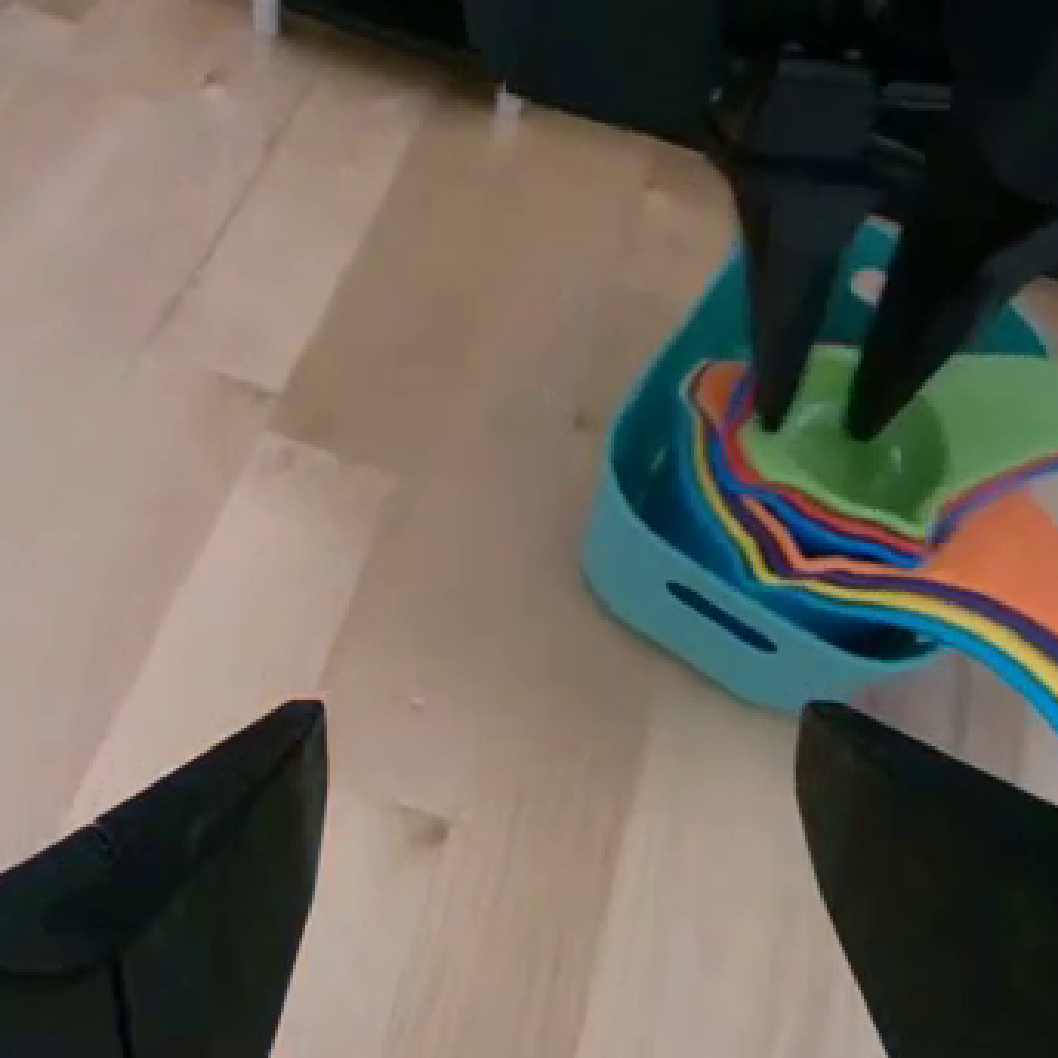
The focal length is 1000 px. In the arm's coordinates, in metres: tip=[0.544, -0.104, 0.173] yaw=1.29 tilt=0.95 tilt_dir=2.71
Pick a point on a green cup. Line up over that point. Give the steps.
Green cup: pixel (951, 448)
Going straight down, the gripper lands at: (365, 1009)
Error right in the picture ≈ 0.136 m
Error up in the picture ≈ 0.127 m
Picture right, in the arm's axes = (cos(yaw), sin(yaw)) = (cos(1.29), sin(1.29)) = (0.277, 0.961)
Picture up, in the arm's axes = (-sin(yaw), cos(yaw)) = (-0.961, 0.277)
Move = error right × picture right + error up × picture up = 0.136 × (0.277, 0.961) + 0.127 × (-0.961, 0.277) = (-0.084, 0.166) m
Goal = tip + move = (0.544, -0.104) + (-0.084, 0.166) = (0.460, 0.062) m
Distance to move = √((-0.084)² + 0.166²) = 0.186 m
Lined up before moving (within 0.02 m)? 0.186 ≥ 0.02, so no
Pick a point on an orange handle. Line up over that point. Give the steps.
Orange handle: pixel (1044, 572)
Going straight down, the gripper lands at: (365, 1009)
Error right in the picture ≈ 0.157 m
Error up in the picture ≈ 0.094 m
Picture right, in the arm's axes = (cos(yaw), sin(yaw)) = (cos(1.29), sin(1.29)) = (0.277, 0.961)
Picture up, in the arm's axes = (-sin(yaw), cos(yaw)) = (-0.961, 0.277)
Move = error right × picture right + error up × picture up = 0.157 × (0.277, 0.961) + 0.094 × (-0.961, 0.277) = (-0.047, 0.177) m
Goal = tip + move = (0.544, -0.104) + (-0.047, 0.177) = (0.497, 0.073) m
Distance to move = √((-0.047)² + 0.177²) = 0.183 m
Lined up before moving (within 0.02 m)? 0.183 ≥ 0.02, so no
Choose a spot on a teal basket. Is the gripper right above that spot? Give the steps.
Teal basket: pixel (658, 572)
Going straight down, the gripper lands at: (365, 1009)
Error right in the picture ≈ 0.068 m
Error up in the picture ≈ 0.105 m
Picture right, in the arm's axes = (cos(yaw), sin(yaw)) = (cos(1.29), sin(1.29)) = (0.277, 0.961)
Picture up, in the arm's axes = (-sin(yaw), cos(yaw)) = (-0.961, 0.277)
Move = error right × picture right + error up × picture up = 0.068 × (0.277, 0.961) + 0.105 × (-0.961, 0.277) = (-0.082, 0.094) m
Goal = tip + move = (0.544, -0.104) + (-0.082, 0.094) = (0.462, -0.010) m
Distance to move = √((-0.082)² + 0.094²) = 0.125 m
Lined up (within 0.02 m)? 0.125 ≥ 0.02, so no
